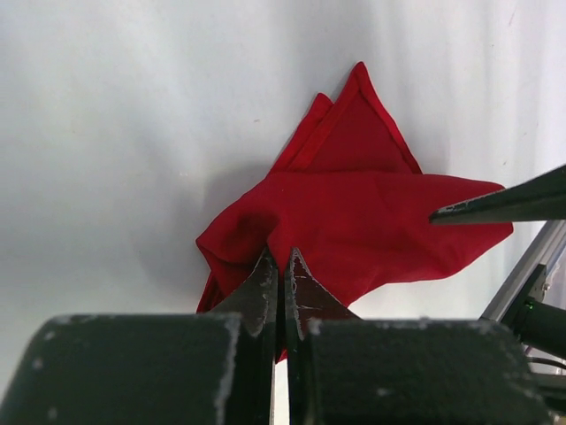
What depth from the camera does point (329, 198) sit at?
0.594 ft

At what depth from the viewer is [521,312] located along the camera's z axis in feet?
1.491

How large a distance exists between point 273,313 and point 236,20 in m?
0.120

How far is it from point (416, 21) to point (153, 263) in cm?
21.4

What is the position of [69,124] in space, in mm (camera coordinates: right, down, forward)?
(-70, -28, 110)

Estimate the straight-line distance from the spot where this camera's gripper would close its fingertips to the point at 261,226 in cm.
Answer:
1.5

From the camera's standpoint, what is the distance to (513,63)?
33.2 cm

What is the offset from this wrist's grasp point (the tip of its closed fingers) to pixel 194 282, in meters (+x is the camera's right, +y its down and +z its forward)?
(-0.038, 0.012, -0.001)

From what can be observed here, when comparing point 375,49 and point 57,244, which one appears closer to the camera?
point 57,244

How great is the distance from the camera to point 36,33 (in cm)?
10.1

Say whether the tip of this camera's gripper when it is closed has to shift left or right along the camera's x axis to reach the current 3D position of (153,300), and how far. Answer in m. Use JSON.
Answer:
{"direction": "left", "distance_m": 0.052}

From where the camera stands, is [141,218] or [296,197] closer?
[141,218]

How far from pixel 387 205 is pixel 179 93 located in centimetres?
13.1

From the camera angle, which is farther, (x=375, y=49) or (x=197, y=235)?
(x=375, y=49)

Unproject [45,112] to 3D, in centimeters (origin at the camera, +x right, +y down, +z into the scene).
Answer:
(-7.5, -3.1, 10.5)

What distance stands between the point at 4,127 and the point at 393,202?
18.1 centimetres

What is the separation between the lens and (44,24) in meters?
0.102

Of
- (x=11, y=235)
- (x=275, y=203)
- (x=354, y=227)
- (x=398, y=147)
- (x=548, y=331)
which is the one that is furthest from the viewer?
(x=548, y=331)

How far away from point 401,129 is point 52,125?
0.194 metres

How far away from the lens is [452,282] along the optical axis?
1.061 ft

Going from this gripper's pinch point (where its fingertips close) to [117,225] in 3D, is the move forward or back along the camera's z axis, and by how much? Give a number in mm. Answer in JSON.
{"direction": "back", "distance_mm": 25}

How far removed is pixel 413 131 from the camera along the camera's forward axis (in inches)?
9.35

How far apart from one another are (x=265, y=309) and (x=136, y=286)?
2.91 inches

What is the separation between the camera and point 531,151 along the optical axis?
0.419 m

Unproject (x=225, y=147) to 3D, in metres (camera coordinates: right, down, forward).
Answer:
(-0.026, -0.028, 0.147)

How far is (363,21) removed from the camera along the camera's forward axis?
0.614 ft

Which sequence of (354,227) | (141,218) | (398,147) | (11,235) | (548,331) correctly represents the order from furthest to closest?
(548,331) → (398,147) → (354,227) → (141,218) → (11,235)
